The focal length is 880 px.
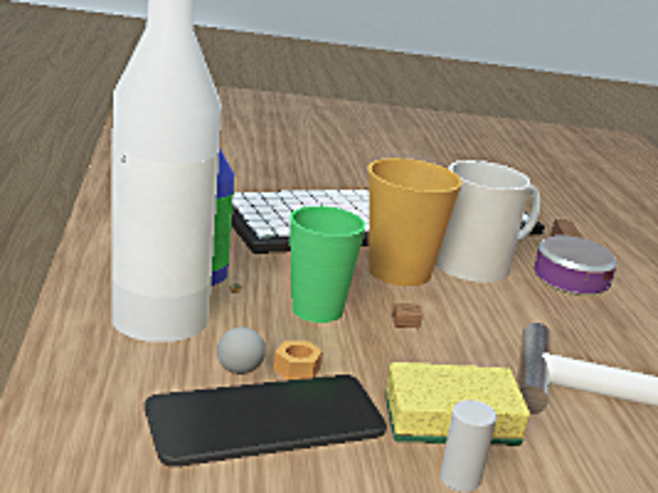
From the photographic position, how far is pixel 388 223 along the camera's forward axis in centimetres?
83.9

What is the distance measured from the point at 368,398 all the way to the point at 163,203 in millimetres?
209

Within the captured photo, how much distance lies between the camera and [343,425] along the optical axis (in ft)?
2.073

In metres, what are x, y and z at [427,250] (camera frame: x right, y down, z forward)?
(0.095, 0.004, 0.851)

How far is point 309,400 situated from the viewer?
0.656 m

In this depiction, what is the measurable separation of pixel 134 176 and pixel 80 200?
31.4cm

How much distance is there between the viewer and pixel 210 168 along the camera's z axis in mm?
691

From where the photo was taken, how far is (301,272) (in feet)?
2.506

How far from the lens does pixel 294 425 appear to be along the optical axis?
0.627 m

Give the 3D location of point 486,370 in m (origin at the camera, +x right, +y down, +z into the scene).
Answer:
(0.122, 0.097, 0.676)

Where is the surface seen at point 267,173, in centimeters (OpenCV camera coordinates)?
(-7.3, -8.8, 111.2)

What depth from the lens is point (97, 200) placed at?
38.31 inches

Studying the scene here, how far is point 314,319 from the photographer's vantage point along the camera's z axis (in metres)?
0.781

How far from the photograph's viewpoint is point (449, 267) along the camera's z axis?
0.902 meters
